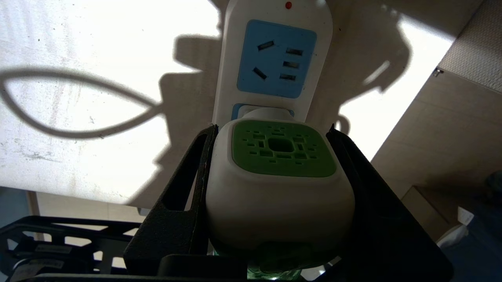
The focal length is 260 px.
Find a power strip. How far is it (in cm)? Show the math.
Pixel: (274, 58)
Endpoints: (221, 56), (321, 69)
Apparent size = √((321 − 221)² + (69 − 56)²) = 101 px
True size ≈ 4.6 cm
Distance = focal length × true size / apparent size = 260 × 4.6 / 101 = 11.8 cm
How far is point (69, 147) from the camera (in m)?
0.185
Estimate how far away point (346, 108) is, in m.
0.177
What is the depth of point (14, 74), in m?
0.152
